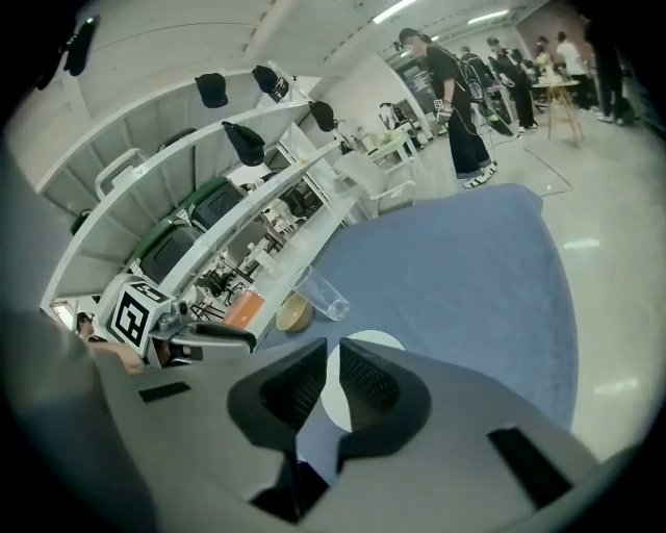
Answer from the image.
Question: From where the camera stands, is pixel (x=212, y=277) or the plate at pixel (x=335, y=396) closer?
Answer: plate at pixel (x=335, y=396)

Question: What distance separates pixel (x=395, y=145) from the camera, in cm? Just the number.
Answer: 109.6

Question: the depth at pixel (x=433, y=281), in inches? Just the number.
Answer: 9.6

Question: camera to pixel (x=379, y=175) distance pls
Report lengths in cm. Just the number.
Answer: 114.0

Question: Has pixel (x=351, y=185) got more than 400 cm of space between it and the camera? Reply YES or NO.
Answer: NO

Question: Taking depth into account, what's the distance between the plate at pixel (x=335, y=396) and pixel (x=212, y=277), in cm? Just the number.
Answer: 389.8

